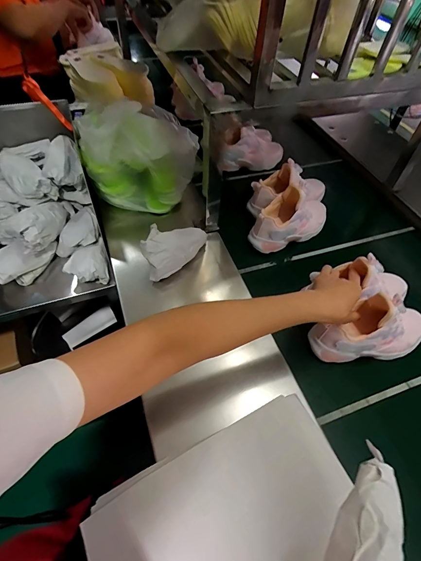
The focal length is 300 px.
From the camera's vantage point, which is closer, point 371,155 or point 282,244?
point 282,244

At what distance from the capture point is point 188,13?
610 mm

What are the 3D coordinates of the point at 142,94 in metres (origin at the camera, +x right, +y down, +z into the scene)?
(-0.203, -0.553, 0.904)

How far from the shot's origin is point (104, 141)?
0.610m

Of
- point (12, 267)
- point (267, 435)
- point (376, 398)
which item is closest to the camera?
point (267, 435)

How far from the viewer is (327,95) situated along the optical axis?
52.9 cm

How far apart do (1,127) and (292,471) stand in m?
0.923

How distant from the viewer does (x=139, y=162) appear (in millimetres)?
651

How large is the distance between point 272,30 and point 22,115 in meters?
0.613

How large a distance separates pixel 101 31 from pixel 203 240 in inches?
46.94

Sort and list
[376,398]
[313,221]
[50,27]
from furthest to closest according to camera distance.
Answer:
[50,27] → [313,221] → [376,398]

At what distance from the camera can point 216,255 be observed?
0.768 meters

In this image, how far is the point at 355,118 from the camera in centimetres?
107.8

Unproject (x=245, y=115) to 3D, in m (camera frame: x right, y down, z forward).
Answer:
(0.059, -0.277, 0.513)

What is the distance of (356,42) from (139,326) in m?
0.546

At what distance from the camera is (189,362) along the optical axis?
35.7 centimetres

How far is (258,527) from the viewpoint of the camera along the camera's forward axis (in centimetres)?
33.1

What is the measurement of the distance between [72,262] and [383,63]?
0.684 meters

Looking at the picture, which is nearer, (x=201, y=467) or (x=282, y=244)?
(x=201, y=467)

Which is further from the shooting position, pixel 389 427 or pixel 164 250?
pixel 389 427

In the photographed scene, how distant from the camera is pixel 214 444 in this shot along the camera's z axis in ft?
1.231

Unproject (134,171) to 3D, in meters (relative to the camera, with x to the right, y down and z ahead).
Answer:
(-0.166, -0.239, 0.669)

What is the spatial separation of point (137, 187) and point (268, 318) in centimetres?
47.6
